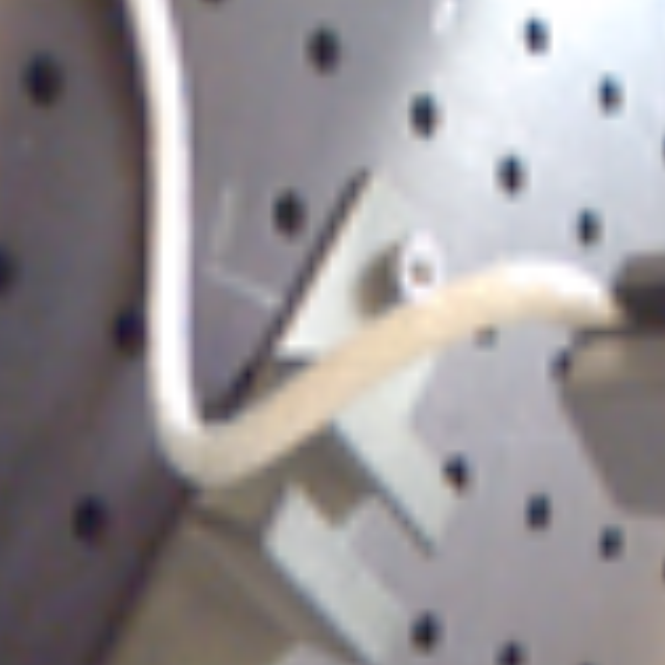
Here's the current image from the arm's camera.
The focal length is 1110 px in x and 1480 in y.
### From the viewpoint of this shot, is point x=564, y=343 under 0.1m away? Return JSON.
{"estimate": false}

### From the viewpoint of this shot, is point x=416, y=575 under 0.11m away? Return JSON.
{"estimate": false}

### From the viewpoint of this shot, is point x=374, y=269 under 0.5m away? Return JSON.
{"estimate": true}

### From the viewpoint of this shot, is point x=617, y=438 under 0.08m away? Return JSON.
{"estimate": false}

